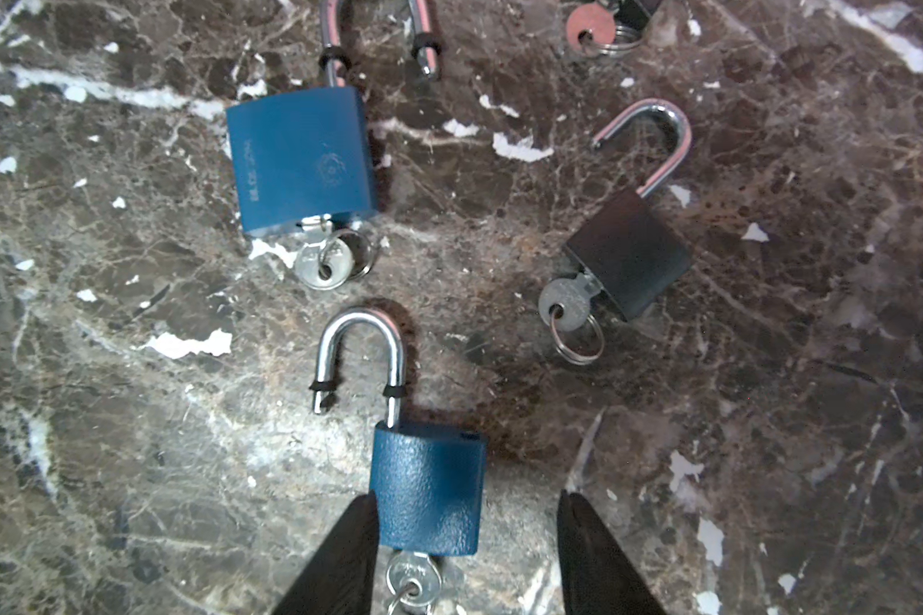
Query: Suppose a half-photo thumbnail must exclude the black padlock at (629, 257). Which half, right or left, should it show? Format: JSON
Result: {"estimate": "left"}
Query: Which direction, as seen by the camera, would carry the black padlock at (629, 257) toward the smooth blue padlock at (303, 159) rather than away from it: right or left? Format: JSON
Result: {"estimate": "left"}
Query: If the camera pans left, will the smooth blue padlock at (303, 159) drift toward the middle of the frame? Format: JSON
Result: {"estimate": "yes"}
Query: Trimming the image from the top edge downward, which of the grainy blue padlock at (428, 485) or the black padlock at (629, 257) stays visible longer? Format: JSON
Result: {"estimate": "the grainy blue padlock"}
